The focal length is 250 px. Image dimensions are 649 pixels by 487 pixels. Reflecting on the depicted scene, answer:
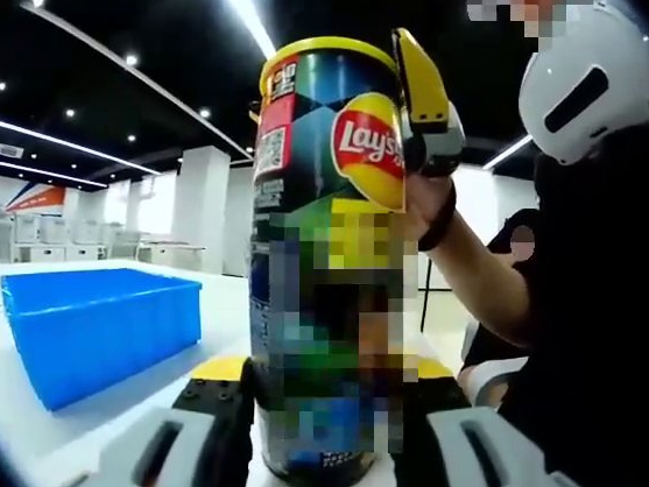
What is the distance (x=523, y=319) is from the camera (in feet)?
0.791

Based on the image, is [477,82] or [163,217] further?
[163,217]

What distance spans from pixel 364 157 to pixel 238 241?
16.370 feet

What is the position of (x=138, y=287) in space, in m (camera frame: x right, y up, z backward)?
(-0.291, -0.069, -0.299)

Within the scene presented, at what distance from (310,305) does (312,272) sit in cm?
1.1

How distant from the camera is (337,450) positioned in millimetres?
65

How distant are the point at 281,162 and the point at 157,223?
572.0cm

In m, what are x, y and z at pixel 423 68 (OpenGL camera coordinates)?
(0.049, 0.086, -0.091)

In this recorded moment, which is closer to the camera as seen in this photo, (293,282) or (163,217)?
(293,282)

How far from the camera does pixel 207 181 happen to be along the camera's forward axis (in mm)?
3979

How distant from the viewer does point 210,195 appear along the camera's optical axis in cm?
407.2

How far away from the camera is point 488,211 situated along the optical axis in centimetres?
385.0

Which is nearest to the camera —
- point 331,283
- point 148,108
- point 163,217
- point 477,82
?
point 331,283

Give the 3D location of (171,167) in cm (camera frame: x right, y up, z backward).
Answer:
(-344.0, 171.6, -458.4)

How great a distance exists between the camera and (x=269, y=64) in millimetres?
84

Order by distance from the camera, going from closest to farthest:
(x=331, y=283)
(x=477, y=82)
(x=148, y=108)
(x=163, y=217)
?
(x=331, y=283)
(x=477, y=82)
(x=148, y=108)
(x=163, y=217)

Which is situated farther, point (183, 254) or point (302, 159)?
point (183, 254)

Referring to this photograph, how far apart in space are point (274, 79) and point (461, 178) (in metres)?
4.793

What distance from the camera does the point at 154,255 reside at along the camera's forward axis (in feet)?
8.301

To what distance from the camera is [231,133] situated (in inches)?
146.34

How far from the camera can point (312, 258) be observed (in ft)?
0.245

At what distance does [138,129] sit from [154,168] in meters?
1.634

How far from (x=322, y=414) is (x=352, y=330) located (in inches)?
1.29
